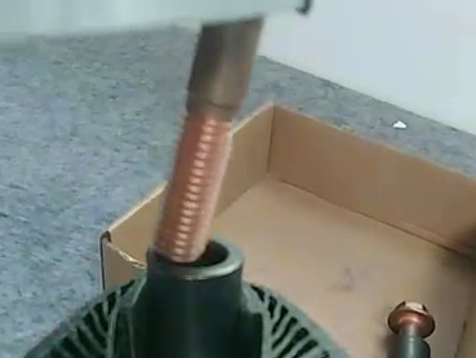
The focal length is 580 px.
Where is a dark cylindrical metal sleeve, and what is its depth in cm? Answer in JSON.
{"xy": [192, 299], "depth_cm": 10.3}
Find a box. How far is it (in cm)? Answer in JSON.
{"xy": [350, 225], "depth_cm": 34.7}
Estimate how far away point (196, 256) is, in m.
0.107
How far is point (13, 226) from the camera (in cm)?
31.9
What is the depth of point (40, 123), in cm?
41.1
